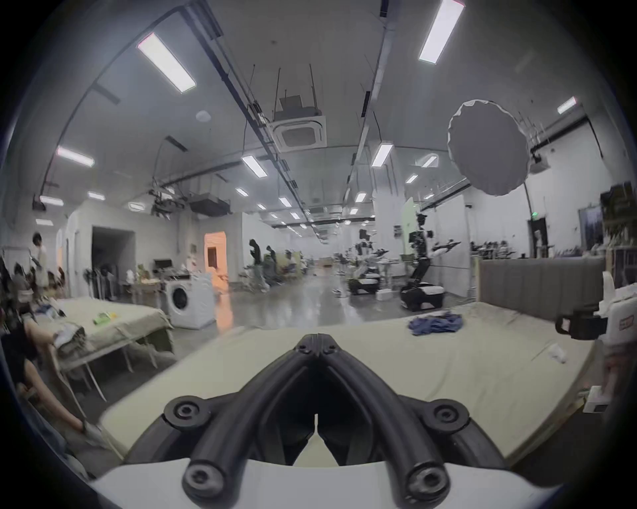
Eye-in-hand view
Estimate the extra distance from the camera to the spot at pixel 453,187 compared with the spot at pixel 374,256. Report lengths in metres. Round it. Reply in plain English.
Compared with the spot at pixel 374,256, the spot at pixel 453,187 is farther from the lens by 3.2 m.
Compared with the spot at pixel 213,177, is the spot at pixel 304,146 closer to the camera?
yes
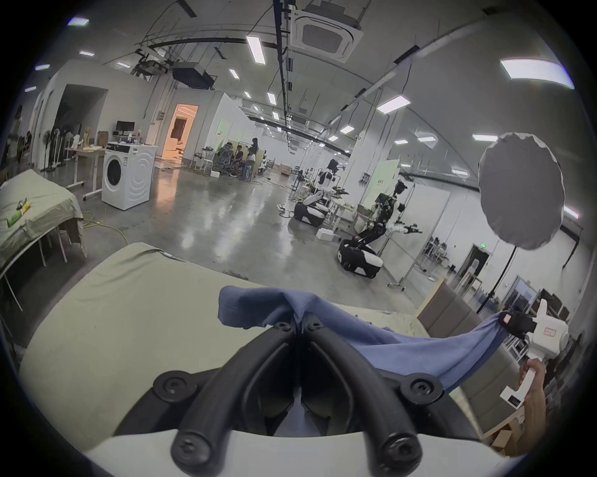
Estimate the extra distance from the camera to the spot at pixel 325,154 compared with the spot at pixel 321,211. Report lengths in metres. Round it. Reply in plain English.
Compared with the spot at pixel 321,211, the spot at pixel 325,154 is farther from the lens by 2.5 m.
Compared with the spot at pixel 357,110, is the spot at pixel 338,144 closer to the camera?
no
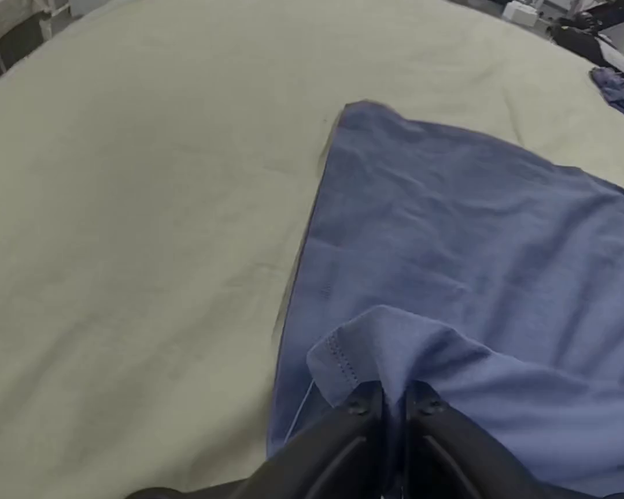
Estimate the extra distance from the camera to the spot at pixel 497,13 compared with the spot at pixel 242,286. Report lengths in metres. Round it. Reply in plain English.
Compared with the spot at pixel 242,286, the spot at pixel 497,13 is farther from the lens by 2.1 m.
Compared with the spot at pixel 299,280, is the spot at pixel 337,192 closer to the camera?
no
